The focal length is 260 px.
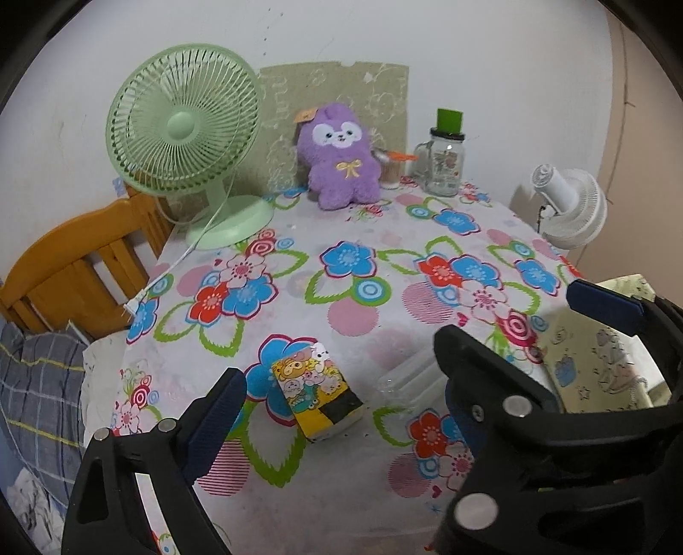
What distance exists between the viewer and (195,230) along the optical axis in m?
0.405

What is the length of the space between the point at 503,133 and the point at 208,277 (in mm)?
832

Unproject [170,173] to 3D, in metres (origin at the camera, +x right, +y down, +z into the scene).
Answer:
(-0.227, -0.163, 0.258)

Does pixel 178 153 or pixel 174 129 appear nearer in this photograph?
pixel 174 129

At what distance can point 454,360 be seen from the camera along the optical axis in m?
0.081

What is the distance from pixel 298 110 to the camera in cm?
43.3

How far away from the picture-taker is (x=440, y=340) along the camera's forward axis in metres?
0.089

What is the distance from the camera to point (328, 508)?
0.152m

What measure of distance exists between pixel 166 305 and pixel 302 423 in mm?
263

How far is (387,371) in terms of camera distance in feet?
0.777

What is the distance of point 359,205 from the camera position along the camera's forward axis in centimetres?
47.3

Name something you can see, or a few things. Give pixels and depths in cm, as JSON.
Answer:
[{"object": "yellow cartoon tissue pack", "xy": [318, 392], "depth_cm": 20.1}, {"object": "flowered tablecloth", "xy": [363, 299], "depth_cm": 30.3}]

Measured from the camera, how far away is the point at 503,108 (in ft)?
1.626

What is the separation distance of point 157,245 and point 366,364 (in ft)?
1.768

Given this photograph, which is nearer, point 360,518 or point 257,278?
point 360,518

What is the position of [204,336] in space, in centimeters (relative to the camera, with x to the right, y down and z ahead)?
(-16.1, 4.3, 27.1)

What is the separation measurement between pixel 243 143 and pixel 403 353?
335mm

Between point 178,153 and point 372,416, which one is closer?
point 372,416
